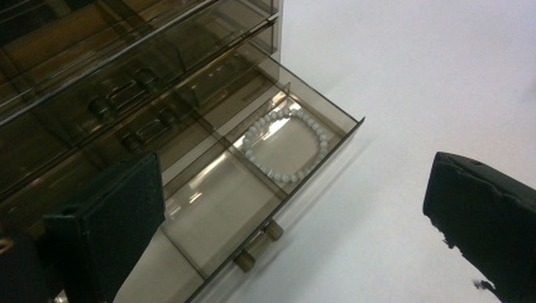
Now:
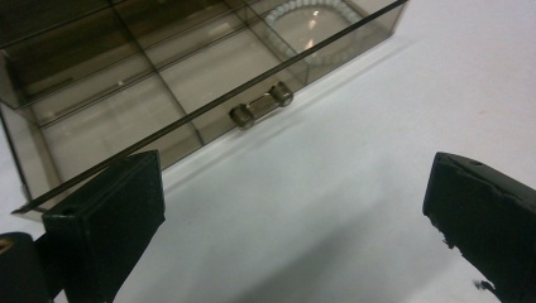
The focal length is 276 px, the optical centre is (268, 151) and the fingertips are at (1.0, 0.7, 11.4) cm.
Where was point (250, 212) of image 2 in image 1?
out of view
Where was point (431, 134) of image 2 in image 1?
[397, 235]
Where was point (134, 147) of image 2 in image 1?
out of view
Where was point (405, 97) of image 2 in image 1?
[371, 202]
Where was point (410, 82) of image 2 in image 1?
[373, 185]
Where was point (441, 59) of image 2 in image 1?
[393, 157]
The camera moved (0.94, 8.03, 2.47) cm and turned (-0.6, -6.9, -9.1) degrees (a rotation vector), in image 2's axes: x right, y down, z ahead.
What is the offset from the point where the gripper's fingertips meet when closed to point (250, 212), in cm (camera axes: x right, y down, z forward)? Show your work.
Same point in image 1: out of view, so can't triangulate
Estimated depth: about 13.5 cm
Right of the camera = (x - centre x) * depth / focal length = (250 - 268) * 13.5 / 276 = -0.9 cm
Down from the camera = (y - centre y) * depth / focal length = (212 - 151) * 13.5 / 276 = 3.0 cm
Offset = (right, down, depth) - fingertips = (-0.9, 3.0, 13.5) - (1.0, 0.7, 11.4) = (-1.9, 2.3, 2.1) cm
Between the fingers? no
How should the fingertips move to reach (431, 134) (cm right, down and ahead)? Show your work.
Same point in image 1: (397, 235)
Lens distortion: small
Without the rotation = (397, 235) rotated by (0.6, 6.9, 9.1) degrees = (423, 260)
Disparity in y = 260 - 134 = 126 px
Pixels from centre = 260 - 151 = 109 px
Depth = (focal length * move down - pixels from centre * move ahead) / disparity = (276 * 8.03 - 109 * 2.47) / 126 = (2216.28 - 269.23) / 126 = 1947.05 / 126 = 15.5 cm
Right of the camera: about 9.3 cm
Down from the camera: about -1.0 cm
Offset = (right, down, depth) - fingertips = (9.3, -1.0, 15.5) - (1.0, 0.7, 11.4) = (8.3, -1.7, 4.1) cm
Between the fingers? no
